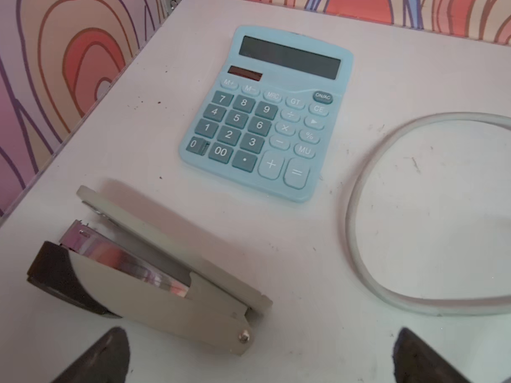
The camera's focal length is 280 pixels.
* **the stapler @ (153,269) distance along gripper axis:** 7.0 centimetres
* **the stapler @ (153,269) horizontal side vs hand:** left
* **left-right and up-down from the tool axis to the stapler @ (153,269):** 6.3 centimetres to the left / 3.3 centimetres down
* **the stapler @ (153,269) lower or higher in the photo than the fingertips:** higher
